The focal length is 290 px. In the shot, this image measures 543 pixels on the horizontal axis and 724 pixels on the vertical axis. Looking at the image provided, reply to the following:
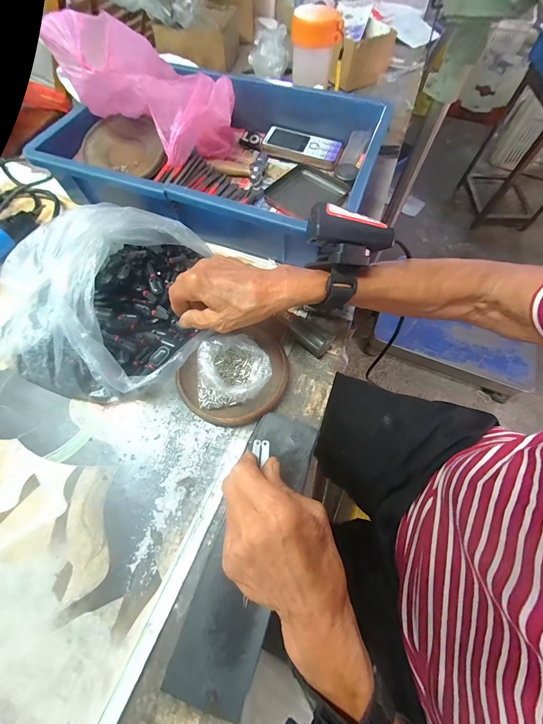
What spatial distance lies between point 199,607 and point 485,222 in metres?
1.642

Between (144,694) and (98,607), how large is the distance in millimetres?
69

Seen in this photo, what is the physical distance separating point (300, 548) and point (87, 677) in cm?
20.2

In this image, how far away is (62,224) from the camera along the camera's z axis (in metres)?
0.307

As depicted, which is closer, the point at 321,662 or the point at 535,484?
the point at 321,662

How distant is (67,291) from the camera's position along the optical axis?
0.264m

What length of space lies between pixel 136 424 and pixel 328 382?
20.8 cm

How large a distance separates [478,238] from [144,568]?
1.662 meters

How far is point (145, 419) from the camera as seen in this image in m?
0.306

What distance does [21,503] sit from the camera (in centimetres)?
26.7

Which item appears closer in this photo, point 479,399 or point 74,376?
point 74,376

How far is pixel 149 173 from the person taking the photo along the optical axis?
0.390 m

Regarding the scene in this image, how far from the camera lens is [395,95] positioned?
22.22 inches

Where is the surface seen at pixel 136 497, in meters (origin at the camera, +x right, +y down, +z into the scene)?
(-0.125, 0.125, 0.269)

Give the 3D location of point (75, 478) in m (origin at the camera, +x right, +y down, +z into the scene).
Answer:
(-0.187, 0.111, 0.278)

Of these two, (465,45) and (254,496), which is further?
(465,45)

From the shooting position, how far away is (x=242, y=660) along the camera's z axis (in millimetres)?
208

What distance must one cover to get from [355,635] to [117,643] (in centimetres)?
18.3

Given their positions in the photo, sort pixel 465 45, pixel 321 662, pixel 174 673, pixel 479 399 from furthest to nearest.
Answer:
pixel 479 399, pixel 465 45, pixel 174 673, pixel 321 662

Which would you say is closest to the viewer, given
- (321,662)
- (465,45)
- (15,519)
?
(321,662)

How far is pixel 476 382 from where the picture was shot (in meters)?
0.927

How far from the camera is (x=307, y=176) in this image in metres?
0.450

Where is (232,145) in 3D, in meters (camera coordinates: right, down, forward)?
(-0.064, -0.358, 0.483)
